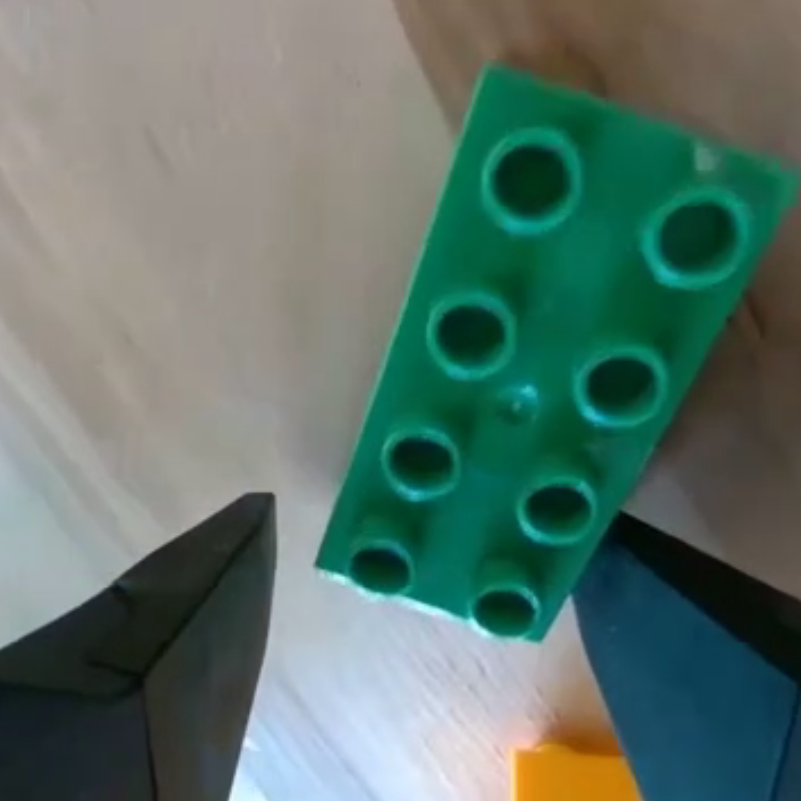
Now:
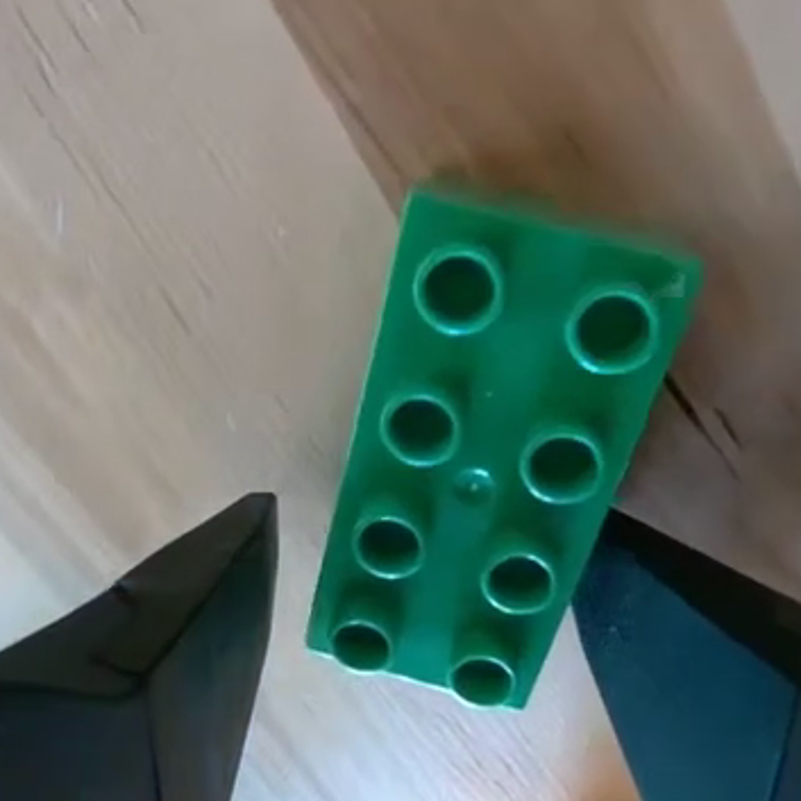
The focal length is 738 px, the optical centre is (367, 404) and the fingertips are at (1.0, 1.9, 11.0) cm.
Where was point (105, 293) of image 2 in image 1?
[77, 119]
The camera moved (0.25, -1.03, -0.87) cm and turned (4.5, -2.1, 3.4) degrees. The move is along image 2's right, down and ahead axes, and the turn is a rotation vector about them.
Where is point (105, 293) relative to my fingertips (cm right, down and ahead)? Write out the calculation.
Same point in image 1: (77, 119)
Lens distortion: small
Without the rotation = (77, 119) rotated by (-4.5, 2.1, -3.4) degrees = (101, 203)
Shift in y = 203 − 293 = -90 px
Pixels from centre = 203 − 404 = -201 px
Depth = (focal length × move down − pixels from centre × move ahead) ÷ shift = (738 × (-1.03) − (-201) × (-0.87)) ÷ (-90) = (-760.14 − 174.87) ÷ (-90) = -935.01 ÷ (-90) = 10.4 cm
Right of the camera = (x − centre x) × depth ÷ focal length = (105 − 367) × 10.4 ÷ 738 = -3.7 cm
Down from the camera = (y − centre y) × depth ÷ focal length = (293 − 404) × 10.4 ÷ 738 = -1.6 cm
Offset = (right, down, depth) − fingertips = (-3.7, -1.6, 10.4) − (1.0, 1.9, 11.0) = (-4.7, -3.5, -0.6) cm
Between the fingers? no
